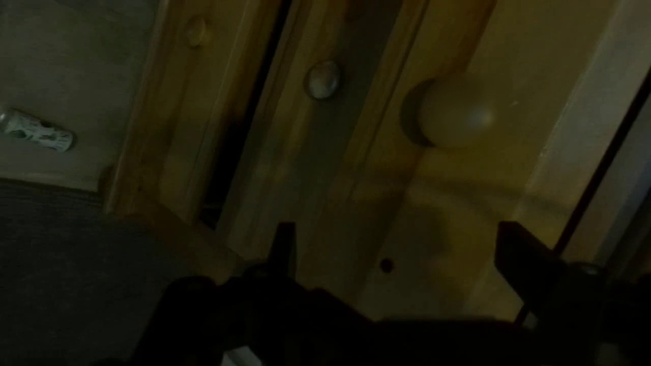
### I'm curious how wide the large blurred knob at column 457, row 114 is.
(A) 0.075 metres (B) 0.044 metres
B

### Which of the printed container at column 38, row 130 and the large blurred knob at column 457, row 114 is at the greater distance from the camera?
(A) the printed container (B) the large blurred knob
A

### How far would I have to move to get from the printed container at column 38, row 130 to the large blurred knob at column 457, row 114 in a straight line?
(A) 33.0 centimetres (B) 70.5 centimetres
B

